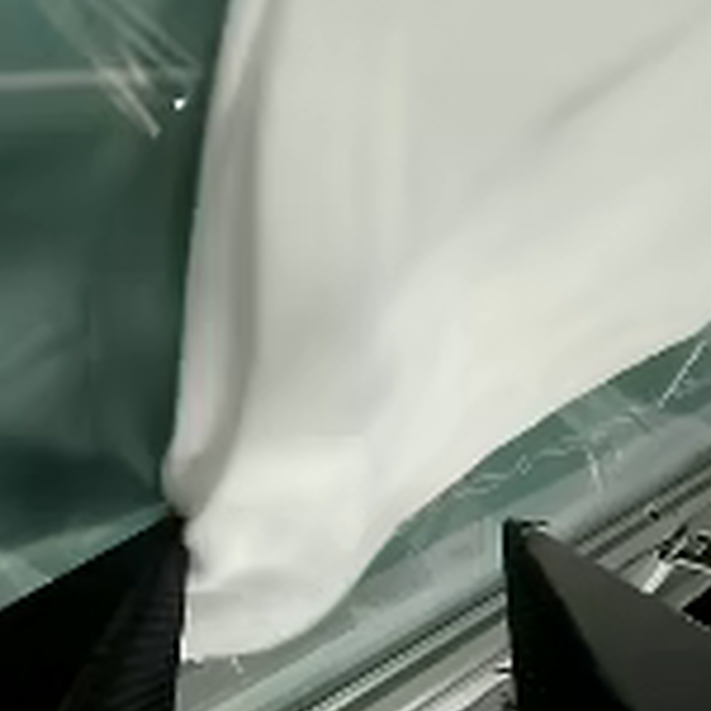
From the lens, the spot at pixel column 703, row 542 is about 42.5 cm away.
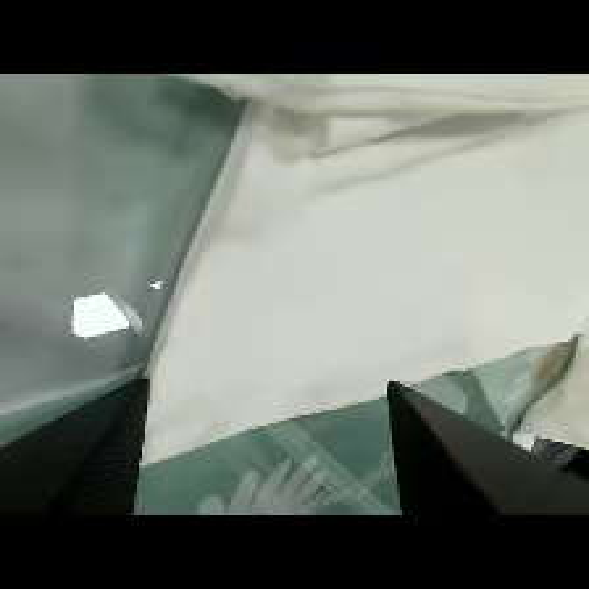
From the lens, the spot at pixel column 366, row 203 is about 20.0 cm away.
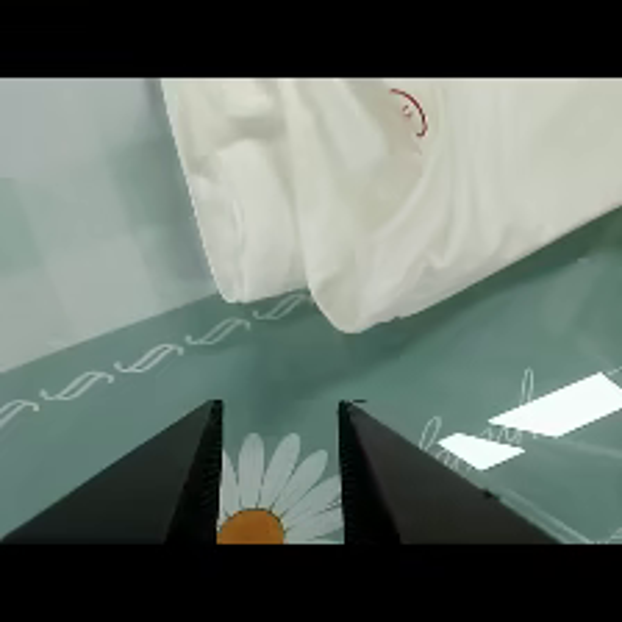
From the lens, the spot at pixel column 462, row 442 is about 37.8 cm away.
